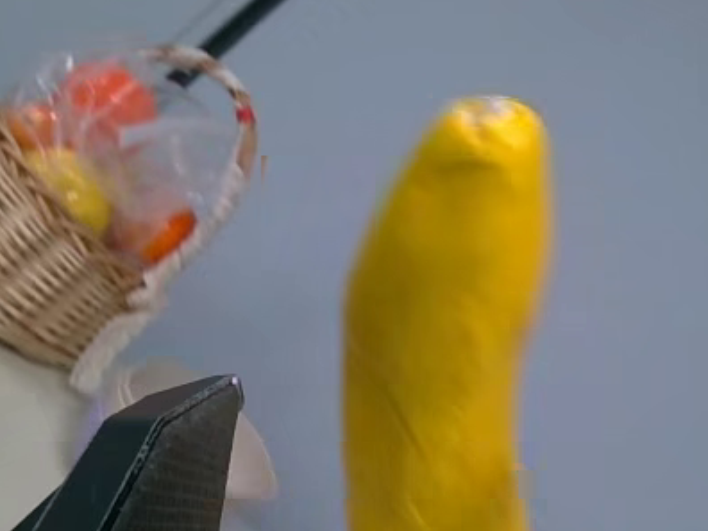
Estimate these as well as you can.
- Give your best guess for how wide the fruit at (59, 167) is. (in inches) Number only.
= 1.3
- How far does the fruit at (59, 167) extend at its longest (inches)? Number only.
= 2.7
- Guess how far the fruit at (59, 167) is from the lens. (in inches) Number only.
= 20.0
